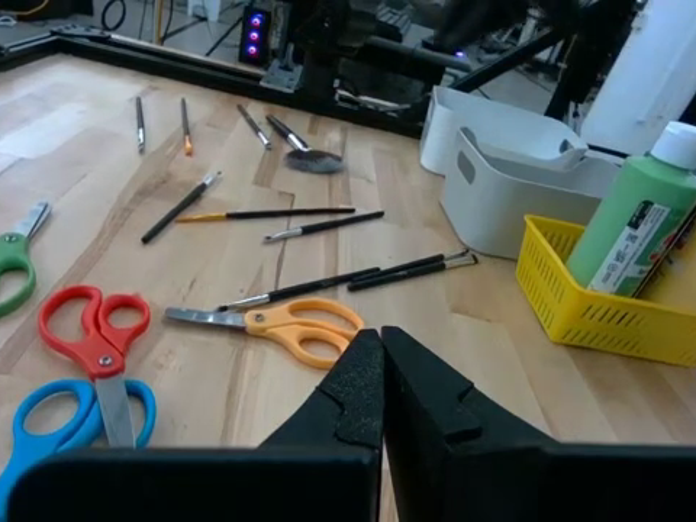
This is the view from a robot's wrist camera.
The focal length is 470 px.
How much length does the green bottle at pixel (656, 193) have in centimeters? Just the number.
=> 12
